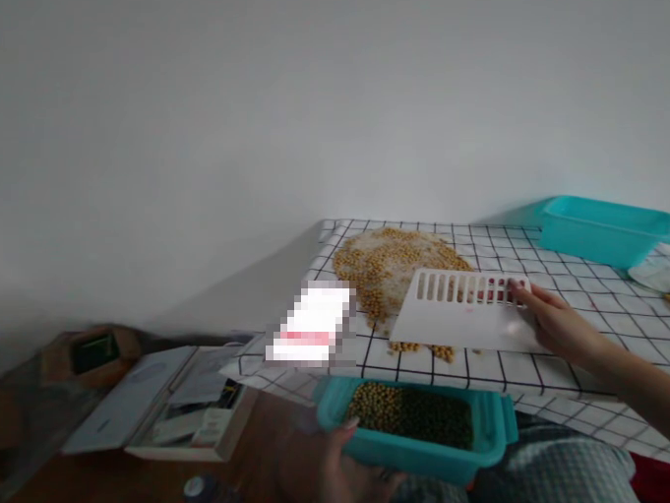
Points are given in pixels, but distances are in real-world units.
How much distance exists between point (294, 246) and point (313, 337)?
1.368 ft

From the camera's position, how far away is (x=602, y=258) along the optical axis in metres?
0.475

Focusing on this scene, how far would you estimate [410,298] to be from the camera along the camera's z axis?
1.232 feet

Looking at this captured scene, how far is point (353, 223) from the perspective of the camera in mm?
691

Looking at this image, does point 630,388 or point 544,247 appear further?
point 544,247

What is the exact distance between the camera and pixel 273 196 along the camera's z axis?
0.764m

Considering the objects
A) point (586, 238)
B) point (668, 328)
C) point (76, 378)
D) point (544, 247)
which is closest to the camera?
point (668, 328)

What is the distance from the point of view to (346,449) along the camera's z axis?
369mm

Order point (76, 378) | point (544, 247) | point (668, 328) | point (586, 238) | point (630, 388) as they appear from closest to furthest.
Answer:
point (630, 388)
point (668, 328)
point (586, 238)
point (544, 247)
point (76, 378)

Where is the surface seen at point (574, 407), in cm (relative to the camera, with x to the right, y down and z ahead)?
(32.7, 28.5, 40.3)

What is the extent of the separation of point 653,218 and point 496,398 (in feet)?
1.519

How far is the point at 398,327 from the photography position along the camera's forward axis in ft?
1.242

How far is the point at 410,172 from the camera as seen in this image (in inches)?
25.99

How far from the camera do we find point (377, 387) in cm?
46.8

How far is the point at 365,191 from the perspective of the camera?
691 millimetres

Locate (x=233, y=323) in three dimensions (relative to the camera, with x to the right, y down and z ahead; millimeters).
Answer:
(-298, 286, 1039)

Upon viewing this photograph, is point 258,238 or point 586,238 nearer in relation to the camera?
point 586,238

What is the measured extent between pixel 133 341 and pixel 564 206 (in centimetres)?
147.6

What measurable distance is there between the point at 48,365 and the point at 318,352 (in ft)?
4.287

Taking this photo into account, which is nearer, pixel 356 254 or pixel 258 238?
pixel 356 254

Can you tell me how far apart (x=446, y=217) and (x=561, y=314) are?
408 millimetres

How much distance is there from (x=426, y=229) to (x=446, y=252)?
0.414ft

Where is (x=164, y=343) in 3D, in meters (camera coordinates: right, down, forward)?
(-0.657, 0.477, 1.403)
